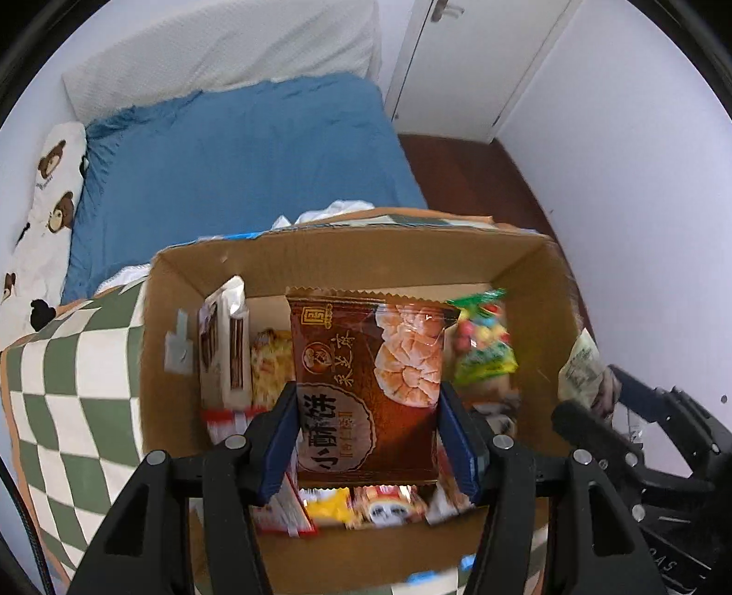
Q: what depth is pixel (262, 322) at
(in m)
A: 0.229 m, roughly.
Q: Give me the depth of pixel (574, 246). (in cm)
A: Its depth is about 122.6 cm.
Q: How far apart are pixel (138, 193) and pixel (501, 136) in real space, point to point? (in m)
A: The distance is about 1.854 m.
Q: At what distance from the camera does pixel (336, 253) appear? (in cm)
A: It's 18.5 cm away.
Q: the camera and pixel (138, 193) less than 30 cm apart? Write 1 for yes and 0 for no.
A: 0
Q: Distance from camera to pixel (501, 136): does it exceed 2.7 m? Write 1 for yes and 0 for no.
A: 0
